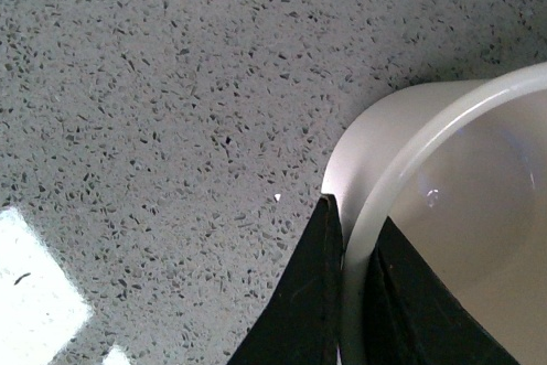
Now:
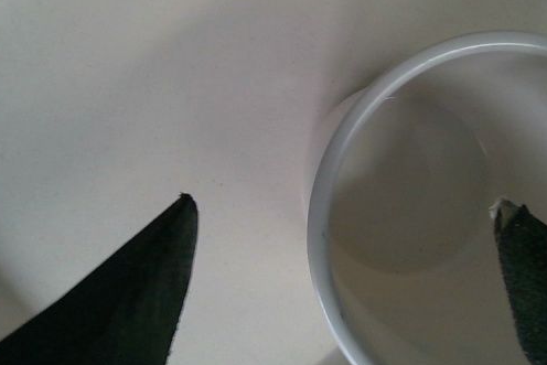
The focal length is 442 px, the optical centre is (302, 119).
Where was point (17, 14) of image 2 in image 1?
out of view
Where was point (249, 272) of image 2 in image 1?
out of view
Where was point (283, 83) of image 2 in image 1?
out of view
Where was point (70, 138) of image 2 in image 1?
out of view
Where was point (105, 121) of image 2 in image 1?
out of view
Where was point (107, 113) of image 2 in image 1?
out of view
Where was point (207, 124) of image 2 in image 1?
out of view
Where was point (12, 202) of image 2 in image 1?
out of view
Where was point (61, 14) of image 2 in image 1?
out of view
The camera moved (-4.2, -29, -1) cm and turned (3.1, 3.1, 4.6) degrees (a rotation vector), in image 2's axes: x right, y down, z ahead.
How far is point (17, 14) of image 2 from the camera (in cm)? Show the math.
Same point in image 1: out of view, so can't triangulate
Depth ~ 17.8 cm
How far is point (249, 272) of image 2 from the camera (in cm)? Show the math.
Same point in image 1: out of view, so can't triangulate
Depth ~ 17.8 cm
